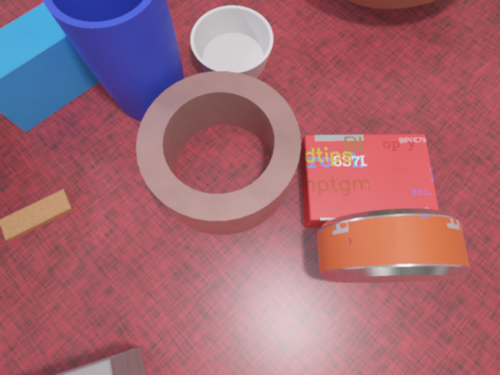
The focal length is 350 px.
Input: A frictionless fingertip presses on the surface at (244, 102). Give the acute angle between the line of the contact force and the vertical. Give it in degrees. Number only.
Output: 89
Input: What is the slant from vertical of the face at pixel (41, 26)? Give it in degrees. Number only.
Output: 90
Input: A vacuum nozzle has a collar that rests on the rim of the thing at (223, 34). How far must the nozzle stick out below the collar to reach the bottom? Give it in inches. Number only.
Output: 0.9
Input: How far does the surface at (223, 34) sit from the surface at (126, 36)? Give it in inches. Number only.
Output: 5.6
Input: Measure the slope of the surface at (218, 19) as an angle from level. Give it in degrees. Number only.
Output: 80
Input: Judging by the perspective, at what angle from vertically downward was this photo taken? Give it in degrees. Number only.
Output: 18
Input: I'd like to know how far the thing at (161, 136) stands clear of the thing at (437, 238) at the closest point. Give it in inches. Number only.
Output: 1.3
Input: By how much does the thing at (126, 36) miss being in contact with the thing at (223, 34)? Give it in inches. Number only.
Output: 0.5
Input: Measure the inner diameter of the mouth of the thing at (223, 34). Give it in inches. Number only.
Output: 2.5
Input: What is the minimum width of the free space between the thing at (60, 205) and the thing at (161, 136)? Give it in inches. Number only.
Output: 2.5
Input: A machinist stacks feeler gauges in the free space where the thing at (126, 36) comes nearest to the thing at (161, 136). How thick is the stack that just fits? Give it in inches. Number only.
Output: 0.2
